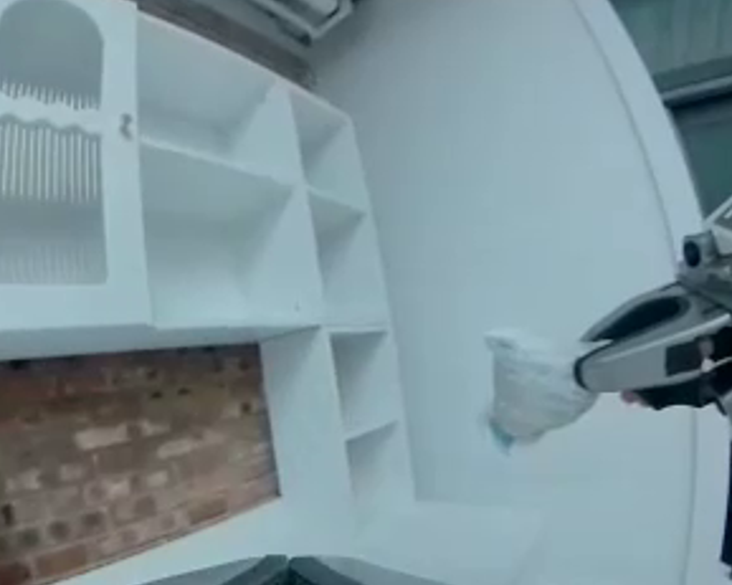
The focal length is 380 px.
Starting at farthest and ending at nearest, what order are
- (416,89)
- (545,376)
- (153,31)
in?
(416,89)
(153,31)
(545,376)

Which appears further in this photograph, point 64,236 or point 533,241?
point 533,241

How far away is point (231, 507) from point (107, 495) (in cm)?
34.3

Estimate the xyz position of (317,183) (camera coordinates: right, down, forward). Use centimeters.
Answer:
(-14.4, -34.7, 121.8)

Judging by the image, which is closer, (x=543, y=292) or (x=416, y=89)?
(x=543, y=292)

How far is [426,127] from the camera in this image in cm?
138.2

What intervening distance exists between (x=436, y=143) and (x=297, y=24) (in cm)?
77.0

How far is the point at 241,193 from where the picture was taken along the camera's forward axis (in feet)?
2.806

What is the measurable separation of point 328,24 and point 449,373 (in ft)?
4.757

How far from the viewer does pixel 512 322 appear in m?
1.164

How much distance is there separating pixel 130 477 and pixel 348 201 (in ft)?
2.876

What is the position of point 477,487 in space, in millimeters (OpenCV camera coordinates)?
(377, 602, 1130)

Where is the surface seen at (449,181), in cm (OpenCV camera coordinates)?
(28.2, -37.4, 131.8)

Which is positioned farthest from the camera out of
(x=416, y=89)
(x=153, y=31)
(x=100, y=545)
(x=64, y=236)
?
(x=416, y=89)

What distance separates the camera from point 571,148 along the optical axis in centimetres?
113.3

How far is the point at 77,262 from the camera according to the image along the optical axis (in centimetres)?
42.7

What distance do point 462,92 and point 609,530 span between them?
144.4 cm

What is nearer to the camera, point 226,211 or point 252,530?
point 252,530

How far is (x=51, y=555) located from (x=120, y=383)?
0.393 m

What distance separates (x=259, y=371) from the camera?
1.049 m

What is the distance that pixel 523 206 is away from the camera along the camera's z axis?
1.189m

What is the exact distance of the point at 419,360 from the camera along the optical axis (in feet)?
4.238

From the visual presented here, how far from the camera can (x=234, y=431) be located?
0.919 meters
